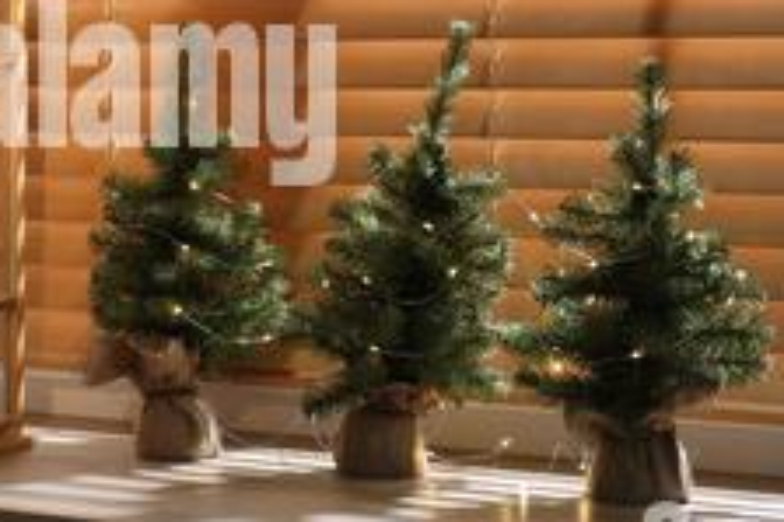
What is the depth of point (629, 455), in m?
1.905
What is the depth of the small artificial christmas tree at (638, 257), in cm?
189.8
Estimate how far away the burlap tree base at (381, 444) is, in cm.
204.3
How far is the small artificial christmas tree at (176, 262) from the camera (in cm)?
211.7
